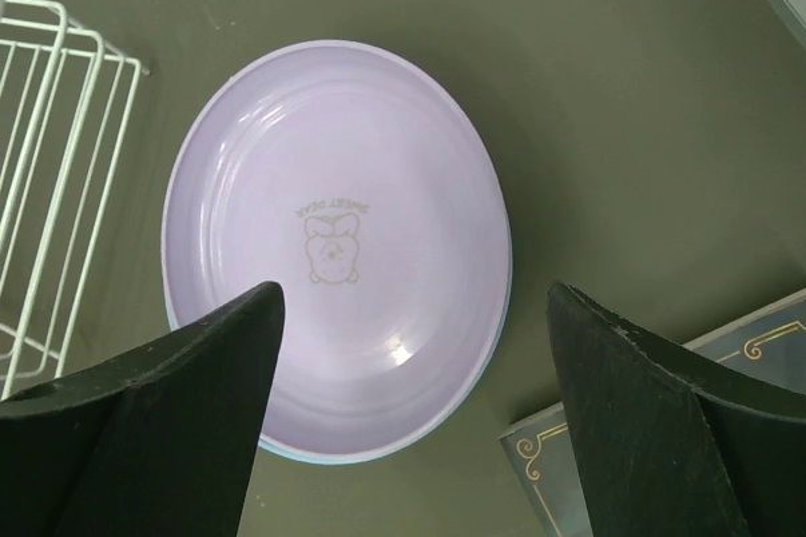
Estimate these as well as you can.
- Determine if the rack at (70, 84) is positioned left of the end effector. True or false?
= true
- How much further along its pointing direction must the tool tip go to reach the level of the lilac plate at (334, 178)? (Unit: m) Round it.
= 0.11
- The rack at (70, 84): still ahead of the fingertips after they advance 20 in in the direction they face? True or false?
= false
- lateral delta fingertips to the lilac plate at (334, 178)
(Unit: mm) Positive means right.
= -44
